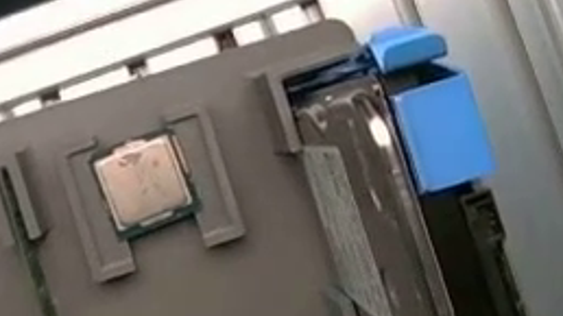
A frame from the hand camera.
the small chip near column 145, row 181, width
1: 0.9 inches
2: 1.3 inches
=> 2: 1.3 inches
